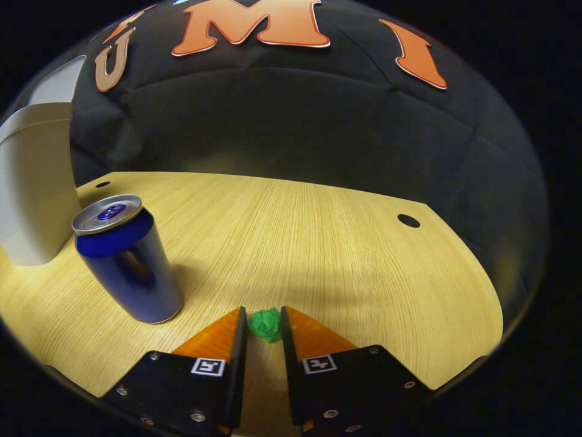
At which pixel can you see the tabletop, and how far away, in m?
(328, 255), 0.239 m

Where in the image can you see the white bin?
[26, 191]

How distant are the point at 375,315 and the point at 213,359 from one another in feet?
0.523

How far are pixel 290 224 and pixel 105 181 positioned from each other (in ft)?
1.950

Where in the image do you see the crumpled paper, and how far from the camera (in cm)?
(265, 323), 12.3 cm

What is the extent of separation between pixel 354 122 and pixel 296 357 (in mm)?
433

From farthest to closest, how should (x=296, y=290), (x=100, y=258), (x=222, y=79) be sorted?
1. (x=222, y=79)
2. (x=296, y=290)
3. (x=100, y=258)

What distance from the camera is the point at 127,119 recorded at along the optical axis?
1.111 ft

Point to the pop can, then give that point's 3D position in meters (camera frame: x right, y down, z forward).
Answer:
[127, 260], at (-0.092, 0.027, 0.078)

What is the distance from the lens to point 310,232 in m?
0.281

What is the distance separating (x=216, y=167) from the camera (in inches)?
17.88

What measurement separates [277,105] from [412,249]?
394 mm

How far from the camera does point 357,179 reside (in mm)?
446

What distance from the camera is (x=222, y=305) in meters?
0.151

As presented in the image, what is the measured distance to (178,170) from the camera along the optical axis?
0.462m

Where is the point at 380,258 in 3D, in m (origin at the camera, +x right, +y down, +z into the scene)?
(0.126, 0.061, 0.243)

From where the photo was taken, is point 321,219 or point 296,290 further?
point 321,219

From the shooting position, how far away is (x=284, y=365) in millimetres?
106

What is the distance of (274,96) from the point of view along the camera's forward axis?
0.326 metres

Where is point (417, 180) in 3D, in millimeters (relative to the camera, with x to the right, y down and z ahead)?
(332, -110, 416)

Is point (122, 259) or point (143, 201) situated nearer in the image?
point (122, 259)
